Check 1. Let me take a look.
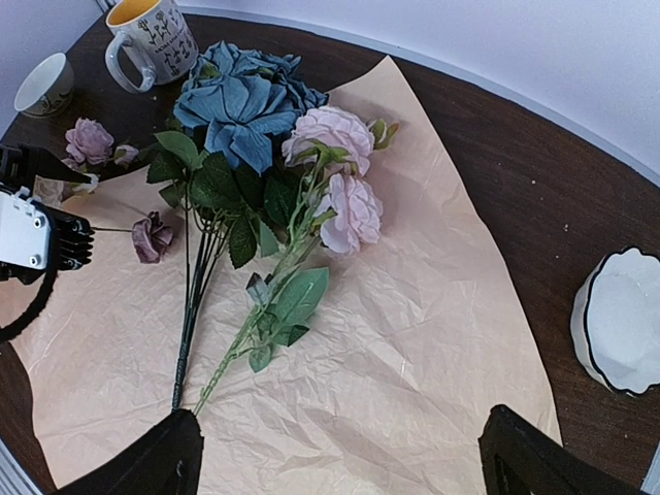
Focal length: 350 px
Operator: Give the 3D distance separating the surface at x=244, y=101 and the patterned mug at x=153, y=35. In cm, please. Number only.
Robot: 20.2
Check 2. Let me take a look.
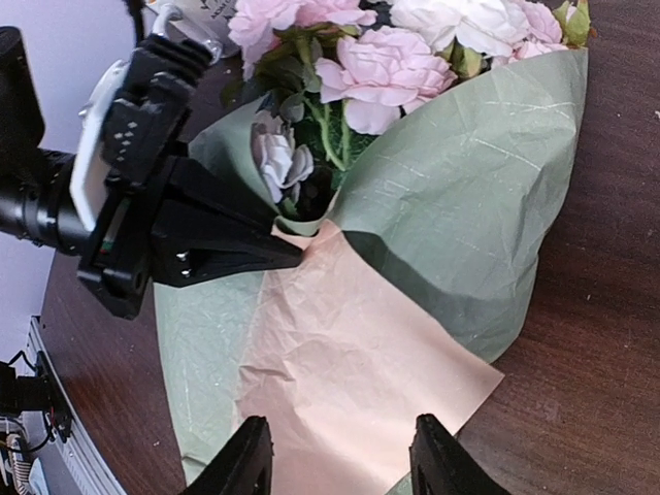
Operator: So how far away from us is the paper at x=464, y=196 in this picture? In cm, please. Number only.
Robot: 14.2
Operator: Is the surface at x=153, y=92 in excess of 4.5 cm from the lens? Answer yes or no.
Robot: Yes
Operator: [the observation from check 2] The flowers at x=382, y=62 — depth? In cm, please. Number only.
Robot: 13.8
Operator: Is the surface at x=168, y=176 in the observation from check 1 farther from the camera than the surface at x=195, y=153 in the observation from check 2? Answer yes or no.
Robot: Yes
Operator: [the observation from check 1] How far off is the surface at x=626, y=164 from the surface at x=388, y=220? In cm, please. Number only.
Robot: 32.6
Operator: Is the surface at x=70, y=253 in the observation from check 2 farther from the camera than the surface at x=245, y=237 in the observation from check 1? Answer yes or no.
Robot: No
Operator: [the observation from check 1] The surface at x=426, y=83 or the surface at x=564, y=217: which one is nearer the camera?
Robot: surface at x=564, y=217
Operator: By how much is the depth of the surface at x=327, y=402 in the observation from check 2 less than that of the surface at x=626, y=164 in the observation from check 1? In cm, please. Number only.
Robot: 16.8
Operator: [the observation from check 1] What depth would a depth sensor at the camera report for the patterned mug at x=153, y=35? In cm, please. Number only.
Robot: 32.3
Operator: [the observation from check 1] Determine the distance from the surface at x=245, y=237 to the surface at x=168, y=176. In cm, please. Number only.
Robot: 8.1
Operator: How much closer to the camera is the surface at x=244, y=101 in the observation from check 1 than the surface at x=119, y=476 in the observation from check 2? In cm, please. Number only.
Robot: 5.5
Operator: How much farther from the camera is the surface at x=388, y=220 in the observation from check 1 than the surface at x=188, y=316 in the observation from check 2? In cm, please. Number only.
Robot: 9.6
